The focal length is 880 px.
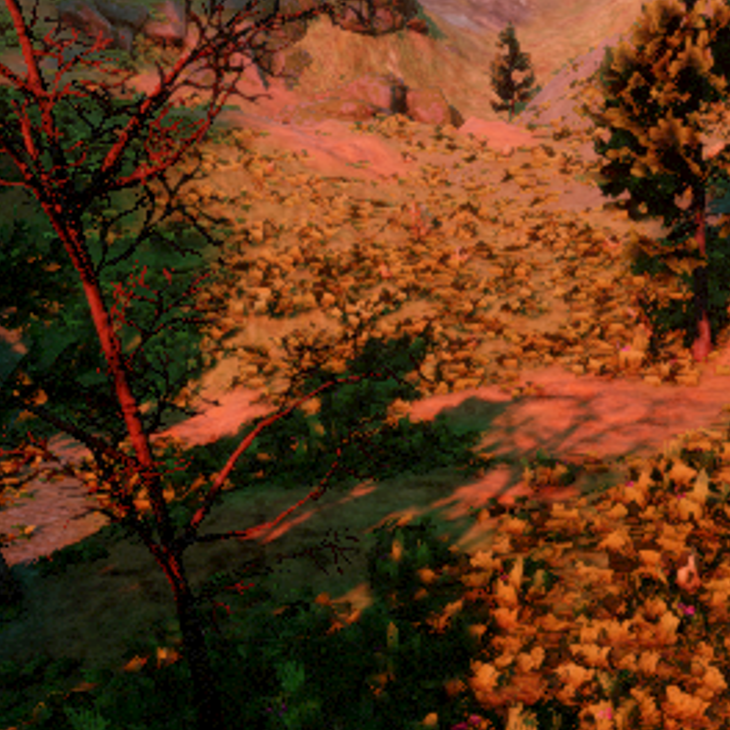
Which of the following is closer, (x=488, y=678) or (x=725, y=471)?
(x=488, y=678)

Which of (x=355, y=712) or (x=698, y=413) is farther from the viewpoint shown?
(x=698, y=413)

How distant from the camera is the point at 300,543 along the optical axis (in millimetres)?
9410

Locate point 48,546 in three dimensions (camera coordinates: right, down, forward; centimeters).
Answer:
(-366, 219, 1067)

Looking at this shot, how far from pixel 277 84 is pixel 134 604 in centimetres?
3122

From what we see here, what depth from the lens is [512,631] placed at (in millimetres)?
6832

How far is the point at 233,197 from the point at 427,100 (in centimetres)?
1753

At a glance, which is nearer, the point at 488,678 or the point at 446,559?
the point at 488,678

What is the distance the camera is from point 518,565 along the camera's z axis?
7.39 m

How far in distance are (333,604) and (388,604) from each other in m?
0.51

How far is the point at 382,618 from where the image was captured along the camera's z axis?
7.44m

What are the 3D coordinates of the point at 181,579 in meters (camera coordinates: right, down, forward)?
(-1.14, 1.37, 5.57)

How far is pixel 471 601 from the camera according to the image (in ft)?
24.0

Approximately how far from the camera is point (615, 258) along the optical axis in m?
17.1

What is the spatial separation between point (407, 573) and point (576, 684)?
7.70 ft

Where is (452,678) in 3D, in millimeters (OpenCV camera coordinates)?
(638, 2317, 6199)

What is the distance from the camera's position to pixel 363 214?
20.7 meters

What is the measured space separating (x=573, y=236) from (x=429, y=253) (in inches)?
118

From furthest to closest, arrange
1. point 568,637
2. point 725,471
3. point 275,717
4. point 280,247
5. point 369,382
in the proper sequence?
1. point 280,247
2. point 369,382
3. point 725,471
4. point 568,637
5. point 275,717

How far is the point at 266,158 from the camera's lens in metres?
21.6

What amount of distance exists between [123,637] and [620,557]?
452cm

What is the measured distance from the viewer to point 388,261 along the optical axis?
61.6ft

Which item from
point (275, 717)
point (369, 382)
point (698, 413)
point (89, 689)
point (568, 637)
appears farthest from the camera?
point (369, 382)
